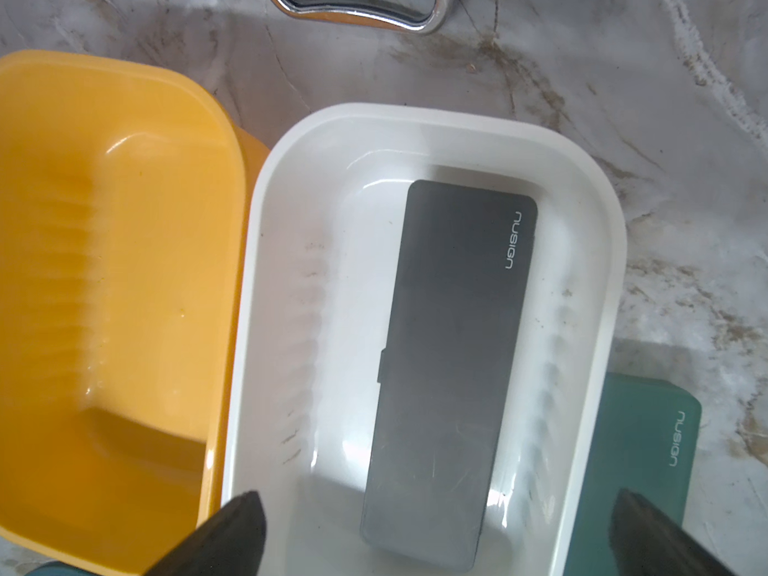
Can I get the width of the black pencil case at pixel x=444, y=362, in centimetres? 7.0 centimetres
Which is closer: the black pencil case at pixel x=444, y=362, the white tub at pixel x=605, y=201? the white tub
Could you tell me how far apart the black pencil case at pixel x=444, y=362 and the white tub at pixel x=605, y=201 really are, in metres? 0.106 metres
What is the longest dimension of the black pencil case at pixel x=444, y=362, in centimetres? 19.3 centimetres
